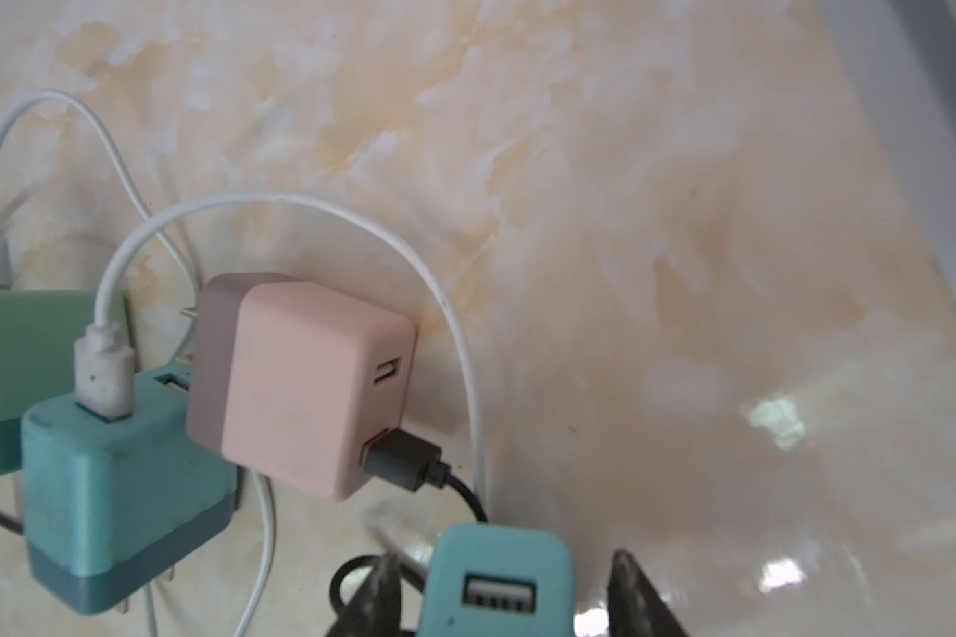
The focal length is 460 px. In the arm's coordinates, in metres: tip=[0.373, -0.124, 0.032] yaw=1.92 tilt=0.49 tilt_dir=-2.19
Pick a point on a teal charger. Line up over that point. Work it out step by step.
Teal charger: at (128, 494)
Going straight down, the gripper lands at: (530, 535)
Offset right in the picture: about -0.087 m
Offset up in the picture: about 0.013 m
Picture right, in the arm's axes = (cos(yaw), sin(yaw)) = (cos(1.92), sin(1.92)) = (-0.342, 0.940)
Picture up, in the arm's axes = (-sin(yaw), cos(yaw)) = (-0.940, -0.342)
Move = offset right * picture right + offset up * picture up = -0.087 * (-0.342, 0.940) + 0.013 * (-0.940, -0.342) = (0.018, -0.086) m
Goal = tip + move = (0.373, -0.124) + (0.018, -0.086) = (0.391, -0.210) m
Length of the move = sqrt(0.018^2 + (-0.086)^2) = 0.088 m
Already lined up (within 0.02 m)? 0.088 >= 0.02, so no
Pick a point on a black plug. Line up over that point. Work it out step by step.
Black plug: at (402, 457)
Going straight down, the gripper lands at: (530, 535)
Offset right in the picture: about -0.026 m
Offset up in the picture: about 0.021 m
Picture right, in the arm's axes = (cos(yaw), sin(yaw)) = (cos(1.92), sin(1.92)) = (-0.342, 0.940)
Picture up, in the arm's axes = (-sin(yaw), cos(yaw)) = (-0.940, -0.342)
Move = offset right * picture right + offset up * picture up = -0.026 * (-0.342, 0.940) + 0.021 * (-0.940, -0.342) = (-0.011, -0.032) m
Goal = tip + move = (0.373, -0.124) + (-0.011, -0.032) = (0.362, -0.156) m
Length of the move = sqrt((-0.011)^2 + (-0.032)^2) = 0.034 m
Already lined up (within 0.02 m)? 0.034 >= 0.02, so no
